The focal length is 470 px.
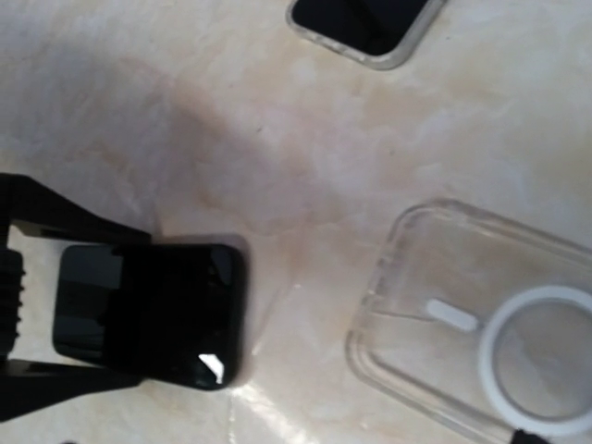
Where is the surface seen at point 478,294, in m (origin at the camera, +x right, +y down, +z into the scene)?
(0.073, 0.028, 0.176)

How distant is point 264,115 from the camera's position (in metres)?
0.244

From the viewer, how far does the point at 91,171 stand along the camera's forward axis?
0.306 metres

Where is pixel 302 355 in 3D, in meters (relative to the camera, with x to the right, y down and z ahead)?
(0.005, 0.059, 0.206)

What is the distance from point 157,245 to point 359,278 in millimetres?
112

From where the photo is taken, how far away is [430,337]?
0.593 ft

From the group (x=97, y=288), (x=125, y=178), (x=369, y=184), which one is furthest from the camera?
(x=125, y=178)

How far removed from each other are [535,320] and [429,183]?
70 millimetres

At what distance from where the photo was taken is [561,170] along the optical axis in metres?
0.169

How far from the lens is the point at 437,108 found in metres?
0.199

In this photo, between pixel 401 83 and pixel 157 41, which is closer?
pixel 401 83

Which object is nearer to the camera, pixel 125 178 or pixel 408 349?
pixel 408 349

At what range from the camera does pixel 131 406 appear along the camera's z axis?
0.812ft

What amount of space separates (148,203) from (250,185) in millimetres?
72

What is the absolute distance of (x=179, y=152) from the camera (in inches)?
10.54

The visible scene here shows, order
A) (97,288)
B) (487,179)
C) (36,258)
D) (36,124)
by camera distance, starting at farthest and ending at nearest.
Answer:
(36,124) > (36,258) > (97,288) > (487,179)

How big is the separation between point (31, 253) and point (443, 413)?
297 mm

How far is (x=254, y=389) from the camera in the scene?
0.700 feet

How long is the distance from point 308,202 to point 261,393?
3.62 inches

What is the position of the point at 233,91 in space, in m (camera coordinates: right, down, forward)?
(-0.032, -0.073, 0.258)

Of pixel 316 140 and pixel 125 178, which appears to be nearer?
pixel 316 140

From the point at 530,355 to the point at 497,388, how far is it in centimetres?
1.7

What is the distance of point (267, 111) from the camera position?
0.243 meters
